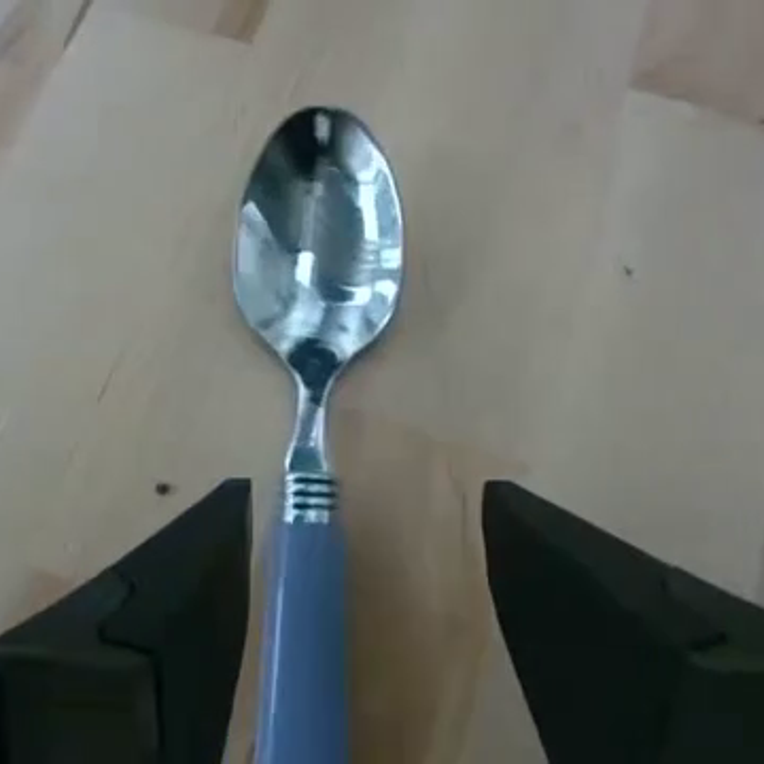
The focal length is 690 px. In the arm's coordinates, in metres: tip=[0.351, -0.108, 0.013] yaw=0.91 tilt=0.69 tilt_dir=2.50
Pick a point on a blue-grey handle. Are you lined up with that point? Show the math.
Blue-grey handle: at (304, 692)
Spot straight below the gripper: (363, 527)
Error right in the picture ≈ -0.011 m
Error up in the picture ≈ -0.029 m
Picture right, in the arm's axes = (cos(yaw), sin(yaw)) = (cos(0.91), sin(0.91)) = (0.614, 0.790)
Picture up, in the arm's axes = (-sin(yaw), cos(yaw)) = (-0.790, 0.614)
Move = error right * picture right + error up * picture up = -0.011 * (0.614, 0.790) + (-0.029) * (-0.790, 0.614) = (0.016, -0.026) m
New position = tip + move = (0.351, -0.108) + (0.016, -0.026) = (0.367, -0.134) m
Distance to move = sqrt(0.016^2 + (-0.026)^2) = 0.031 m
Lined up (within 0.02 m)? 0.031 >= 0.02, so no
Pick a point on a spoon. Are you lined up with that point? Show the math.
Spoon: at (317, 236)
Spot straight below the gripper: (363, 527)
Error right in the picture ≈ -0.008 m
Error up in the picture ≈ 0.056 m
Picture right, in the arm's axes = (cos(yaw), sin(yaw)) = (cos(0.91), sin(0.91)) = (0.614, 0.790)
Picture up, in the arm's axes = (-sin(yaw), cos(yaw)) = (-0.790, 0.614)
Move = error right * picture right + error up * picture up = -0.008 * (0.614, 0.790) + 0.056 * (-0.790, 0.614) = (-0.049, 0.028) m
New position = tip + move = (0.351, -0.108) + (-0.049, 0.028) = (0.302, -0.080) m
Distance to move = sqrt((-0.049)^2 + 0.028^2) = 0.056 m
Lined up (within 0.02 m)? 0.056 >= 0.02, so no
